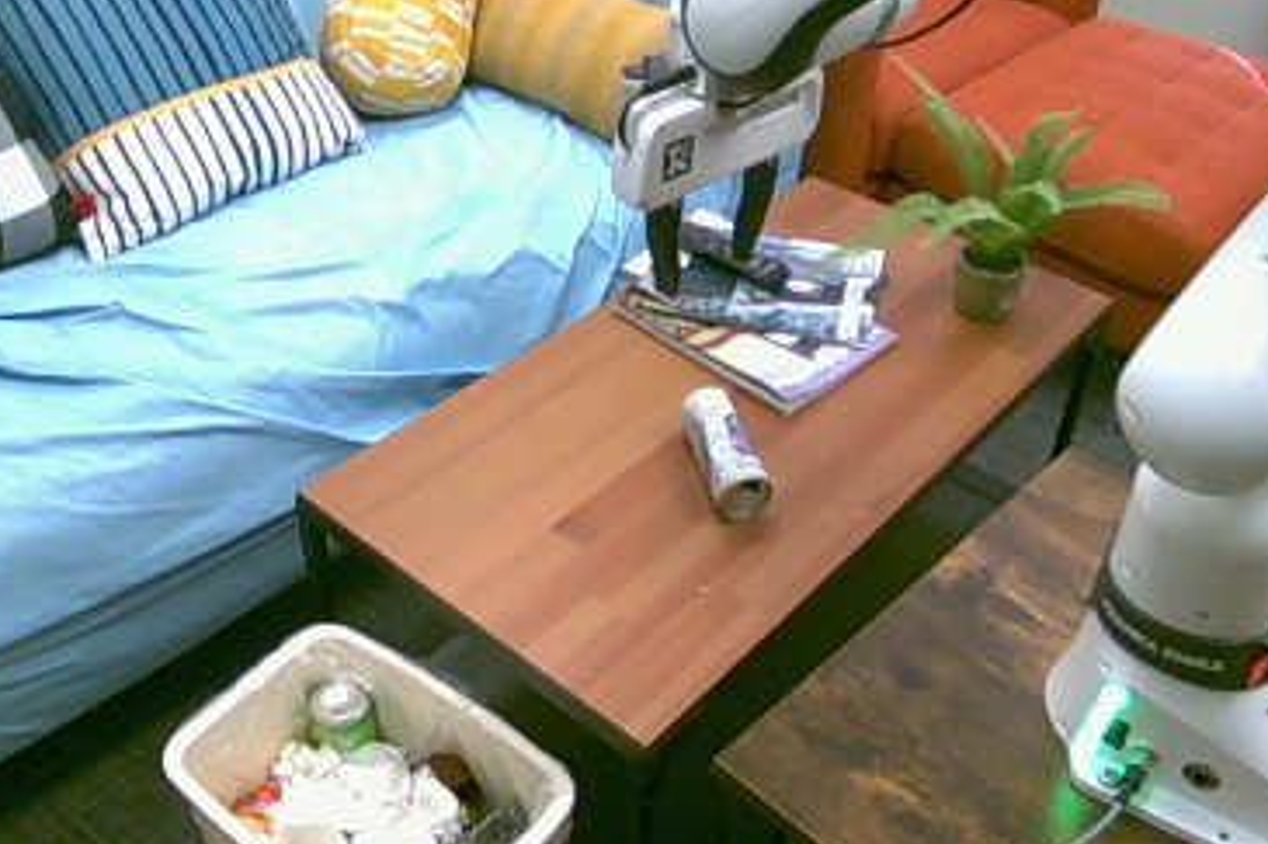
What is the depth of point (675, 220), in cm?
104.3
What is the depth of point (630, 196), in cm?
99.6
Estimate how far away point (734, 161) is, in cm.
104.7
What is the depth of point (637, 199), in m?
0.993
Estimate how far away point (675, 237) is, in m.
1.053
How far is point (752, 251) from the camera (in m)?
1.131
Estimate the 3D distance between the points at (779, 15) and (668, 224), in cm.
25.5
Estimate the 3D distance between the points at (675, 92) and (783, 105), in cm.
11.4
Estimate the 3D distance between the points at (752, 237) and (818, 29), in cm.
33.3
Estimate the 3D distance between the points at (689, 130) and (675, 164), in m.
0.027
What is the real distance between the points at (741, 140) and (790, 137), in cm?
5.9
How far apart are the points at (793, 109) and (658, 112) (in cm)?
14.9
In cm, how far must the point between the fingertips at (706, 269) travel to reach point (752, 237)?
4.5
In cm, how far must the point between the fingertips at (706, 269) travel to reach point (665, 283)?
4.9
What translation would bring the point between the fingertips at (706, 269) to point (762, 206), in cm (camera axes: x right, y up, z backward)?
4.4, 5.0, 0.9
